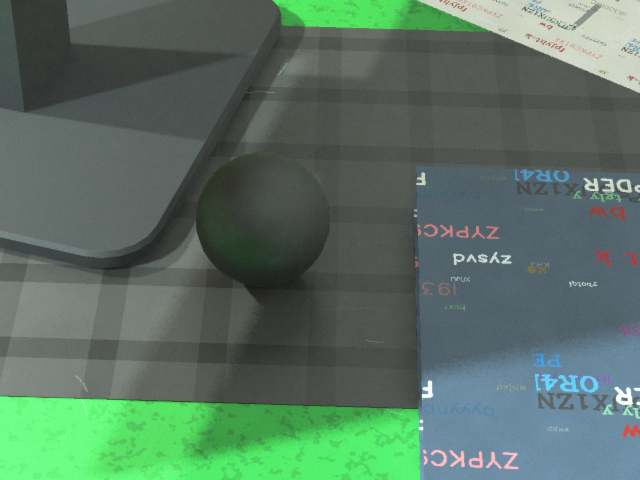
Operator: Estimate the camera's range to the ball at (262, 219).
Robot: 65.3 cm
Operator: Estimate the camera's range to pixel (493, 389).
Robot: 62.3 cm
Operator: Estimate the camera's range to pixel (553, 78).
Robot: 81.1 cm
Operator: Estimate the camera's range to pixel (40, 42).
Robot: 76.4 cm
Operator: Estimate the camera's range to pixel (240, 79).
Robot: 78.7 cm
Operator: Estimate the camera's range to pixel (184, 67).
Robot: 79.4 cm
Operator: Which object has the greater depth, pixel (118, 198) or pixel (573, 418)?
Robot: pixel (118, 198)
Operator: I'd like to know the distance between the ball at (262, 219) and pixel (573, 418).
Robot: 14.8 cm
